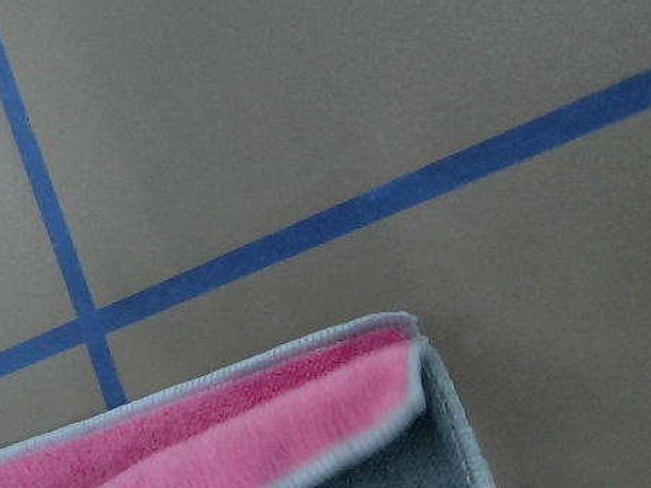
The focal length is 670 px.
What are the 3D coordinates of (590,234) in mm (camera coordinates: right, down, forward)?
(76, -3, 198)

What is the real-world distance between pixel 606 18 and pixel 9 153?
0.737 ft

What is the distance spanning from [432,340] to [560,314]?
3.9cm

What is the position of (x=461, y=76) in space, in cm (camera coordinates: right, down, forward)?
(4.1, -5.1, 20.8)

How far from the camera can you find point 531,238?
8.01 inches

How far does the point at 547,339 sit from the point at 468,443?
0.040 metres

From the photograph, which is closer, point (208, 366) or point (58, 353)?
point (208, 366)

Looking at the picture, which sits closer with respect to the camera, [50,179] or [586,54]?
[586,54]

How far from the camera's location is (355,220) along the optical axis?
8.70 inches

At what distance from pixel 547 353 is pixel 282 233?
0.092m

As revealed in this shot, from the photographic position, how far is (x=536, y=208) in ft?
0.664

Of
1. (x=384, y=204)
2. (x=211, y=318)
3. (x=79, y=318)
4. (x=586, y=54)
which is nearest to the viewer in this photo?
(x=586, y=54)

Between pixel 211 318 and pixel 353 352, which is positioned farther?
pixel 211 318

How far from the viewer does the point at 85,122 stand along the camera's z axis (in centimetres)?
25.6

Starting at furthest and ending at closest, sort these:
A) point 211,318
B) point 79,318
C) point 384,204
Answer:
point 79,318
point 211,318
point 384,204

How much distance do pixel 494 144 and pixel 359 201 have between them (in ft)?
0.149

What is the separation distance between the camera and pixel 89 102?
0.255 m

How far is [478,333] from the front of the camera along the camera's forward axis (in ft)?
0.688

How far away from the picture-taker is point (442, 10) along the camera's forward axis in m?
0.209

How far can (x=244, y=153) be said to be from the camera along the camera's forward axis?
0.233 meters

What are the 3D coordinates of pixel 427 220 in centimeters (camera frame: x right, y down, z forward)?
(3.2, -0.8, 21.3)

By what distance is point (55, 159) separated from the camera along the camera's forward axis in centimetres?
26.2
